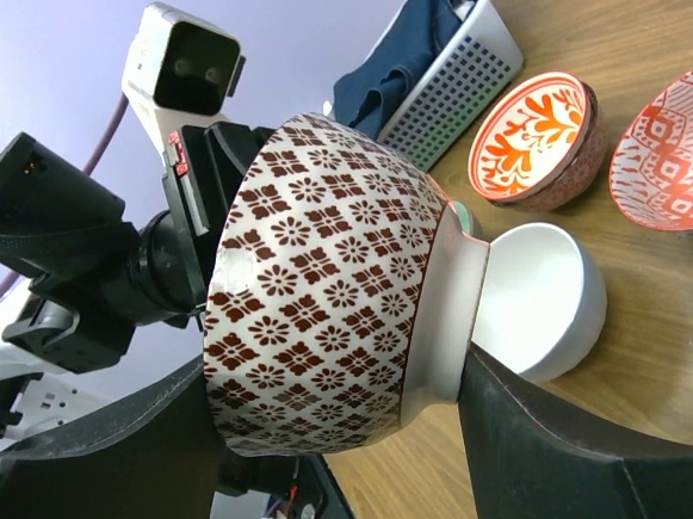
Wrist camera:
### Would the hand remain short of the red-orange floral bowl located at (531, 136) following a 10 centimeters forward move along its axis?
Yes

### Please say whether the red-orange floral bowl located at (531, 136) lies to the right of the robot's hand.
Yes

